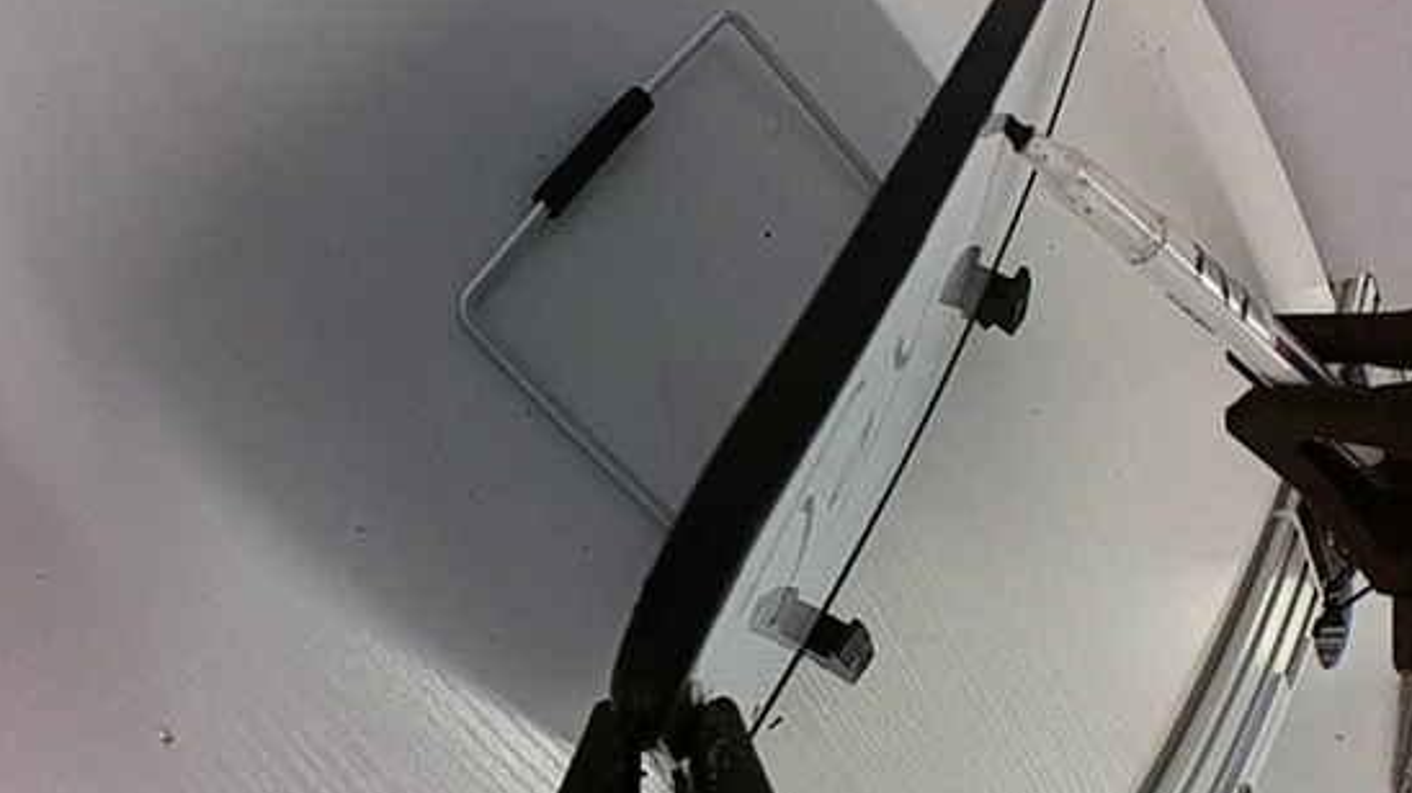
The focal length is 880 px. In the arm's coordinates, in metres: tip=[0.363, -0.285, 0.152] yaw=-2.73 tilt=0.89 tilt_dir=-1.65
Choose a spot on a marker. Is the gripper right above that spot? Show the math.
Marker: pixel (1163, 253)
Spot straight below the gripper: (397, 621)
Error right in the picture ≈ 0.074 m
Error up in the picture ≈ 0.064 m
Picture right, in the arm's axes = (cos(yaw), sin(yaw)) = (cos(-2.73), sin(-2.73)) = (-0.916, -0.400)
Picture up, in the arm's axes = (-sin(yaw), cos(yaw)) = (0.400, -0.916)
Move = error right · picture right + error up · picture up = 0.074 · (-0.916, -0.400) + 0.064 · (0.400, -0.916) = (-0.042, -0.088) m
New position = tip + move = (0.363, -0.285) + (-0.042, -0.088) = (0.321, -0.373) m
Length of the move = √((-0.042)² + (-0.088)²) = 0.098 m
Lined up (within 0.02 m)? 0.098 ≥ 0.02, so no
